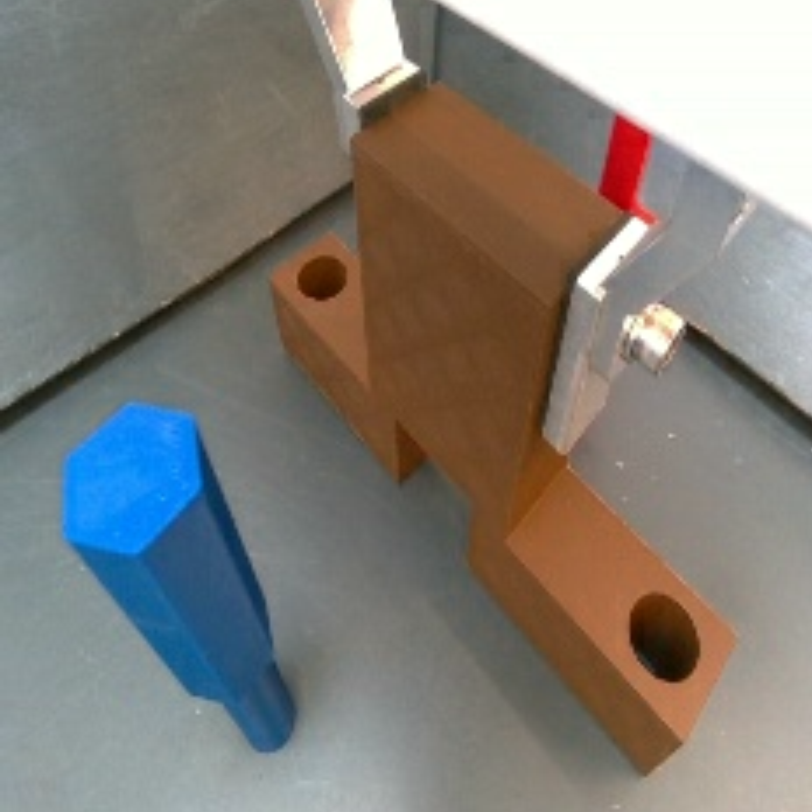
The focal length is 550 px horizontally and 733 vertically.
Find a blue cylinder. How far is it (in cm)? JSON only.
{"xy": [148, 512], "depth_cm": 8.3}
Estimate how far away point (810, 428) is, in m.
0.226
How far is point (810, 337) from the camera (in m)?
0.222
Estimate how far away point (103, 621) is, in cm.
17.8
